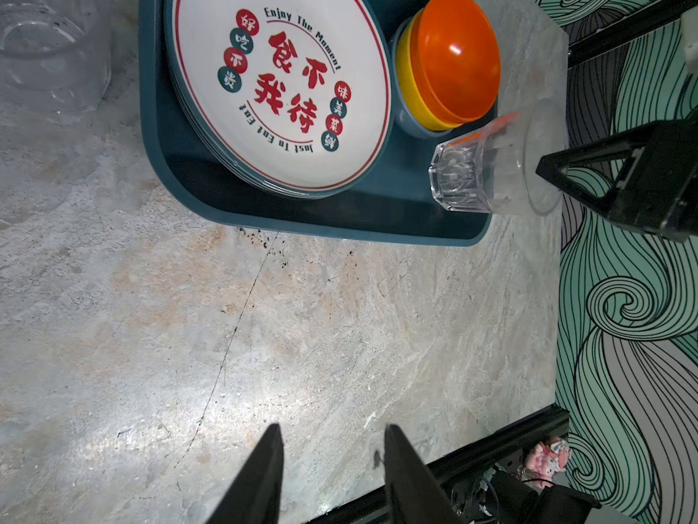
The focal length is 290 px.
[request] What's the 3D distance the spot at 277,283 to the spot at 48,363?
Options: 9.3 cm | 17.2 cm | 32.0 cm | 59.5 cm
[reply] 17.2 cm
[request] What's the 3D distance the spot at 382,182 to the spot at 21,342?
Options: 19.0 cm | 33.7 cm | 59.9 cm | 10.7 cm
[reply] 33.7 cm
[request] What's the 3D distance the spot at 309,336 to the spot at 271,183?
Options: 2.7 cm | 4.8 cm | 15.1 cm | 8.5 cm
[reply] 15.1 cm
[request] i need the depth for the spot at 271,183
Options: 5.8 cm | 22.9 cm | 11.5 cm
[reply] 22.9 cm
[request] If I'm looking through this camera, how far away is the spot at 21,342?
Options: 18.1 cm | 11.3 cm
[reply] 18.1 cm
